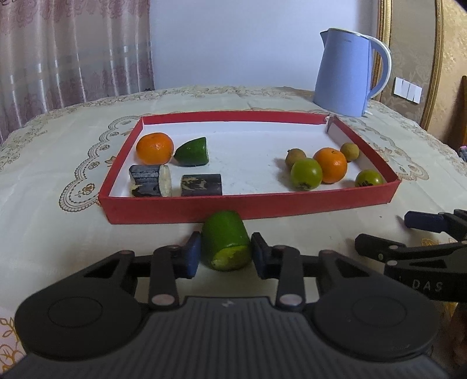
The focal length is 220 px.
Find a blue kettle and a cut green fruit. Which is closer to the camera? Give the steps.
Blue kettle: pixel (343, 91), depth ≈ 45.2 cm
Cut green fruit: pixel (192, 153), depth ≈ 23.4 cm
Comparison: 23.4 < 45.2
Closer: cut green fruit
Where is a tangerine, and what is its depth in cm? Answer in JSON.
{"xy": [333, 162], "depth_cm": 21.8}
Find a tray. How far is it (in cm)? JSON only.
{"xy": [248, 144], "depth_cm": 29.8}
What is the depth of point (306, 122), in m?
0.334
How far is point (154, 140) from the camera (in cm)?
23.5
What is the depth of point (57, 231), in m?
0.161
